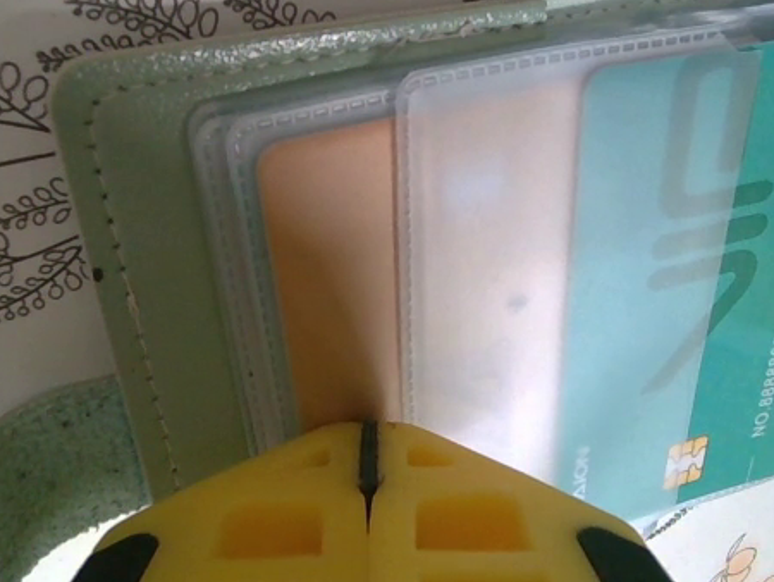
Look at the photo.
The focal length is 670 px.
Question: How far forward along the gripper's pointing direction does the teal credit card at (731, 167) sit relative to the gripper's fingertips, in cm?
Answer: 1.9cm

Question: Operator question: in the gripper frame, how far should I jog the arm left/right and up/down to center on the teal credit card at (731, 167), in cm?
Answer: Right 5.2cm, up 3.6cm

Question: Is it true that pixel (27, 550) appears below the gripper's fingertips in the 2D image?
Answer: Yes

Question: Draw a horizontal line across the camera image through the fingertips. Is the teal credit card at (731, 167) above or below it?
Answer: Above

